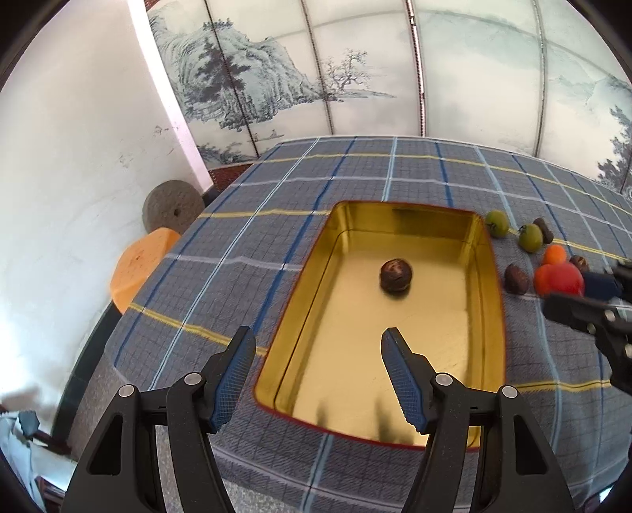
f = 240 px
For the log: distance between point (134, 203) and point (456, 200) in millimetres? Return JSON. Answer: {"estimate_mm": 1606}
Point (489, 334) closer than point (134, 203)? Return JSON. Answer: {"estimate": true}
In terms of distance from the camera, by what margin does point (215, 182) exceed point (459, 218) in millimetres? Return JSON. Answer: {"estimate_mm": 1381}
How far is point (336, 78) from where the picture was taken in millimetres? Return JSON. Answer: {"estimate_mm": 827}
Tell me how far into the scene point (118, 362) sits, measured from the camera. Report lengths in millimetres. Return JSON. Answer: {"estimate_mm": 239}
